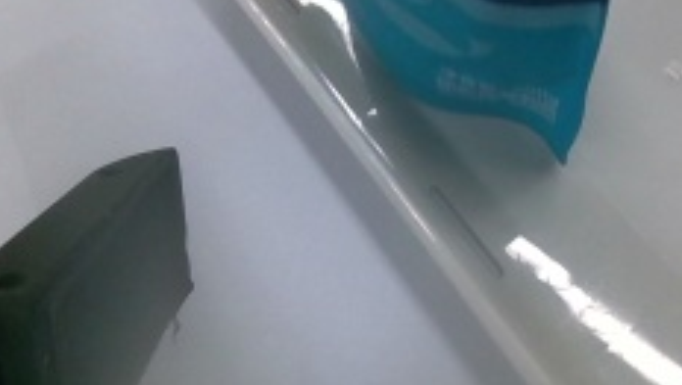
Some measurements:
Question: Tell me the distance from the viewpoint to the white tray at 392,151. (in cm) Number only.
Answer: 20.9

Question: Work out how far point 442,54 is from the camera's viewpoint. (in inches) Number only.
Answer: 6.6

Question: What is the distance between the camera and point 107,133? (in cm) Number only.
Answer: 23.3

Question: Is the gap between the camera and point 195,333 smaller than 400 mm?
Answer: yes

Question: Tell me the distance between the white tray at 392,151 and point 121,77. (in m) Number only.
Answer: 0.105

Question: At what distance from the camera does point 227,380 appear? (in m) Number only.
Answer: 0.199

